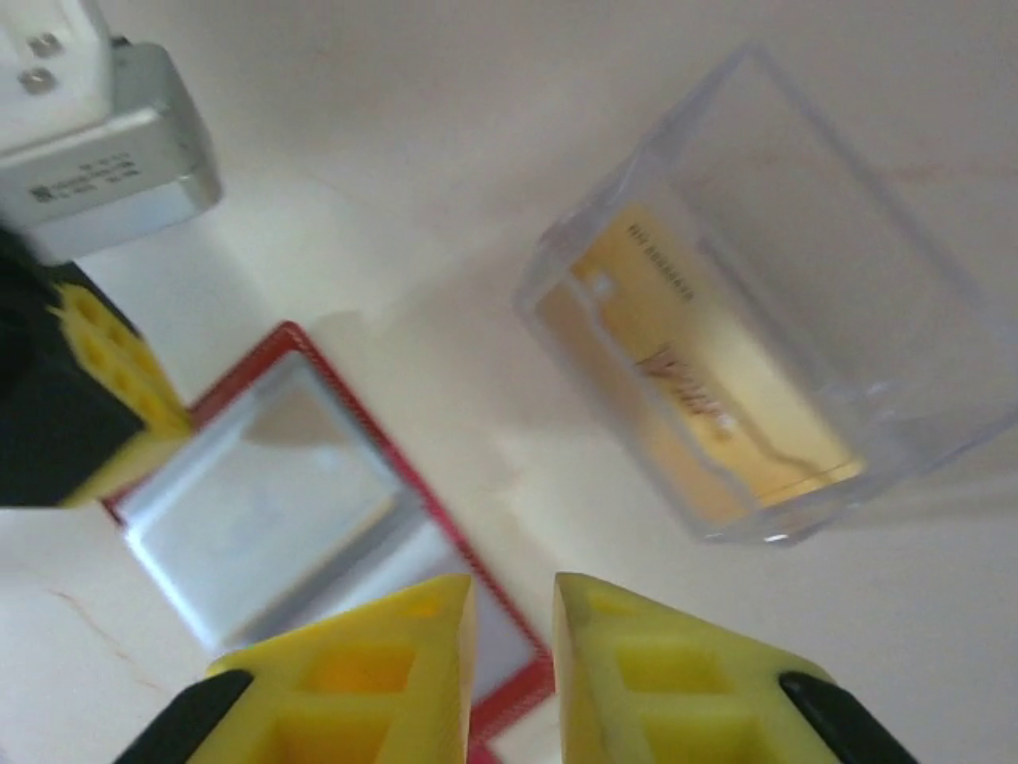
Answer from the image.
[request] Should a person facing the camera turn right to look at the yellow-orange credit card at [702, 378]?
[reply] No
[request] If the robot shifts sideways to the camera's right, does it go away from or toward the yellow-orange credit card at [702, 378]?
[reply] Toward
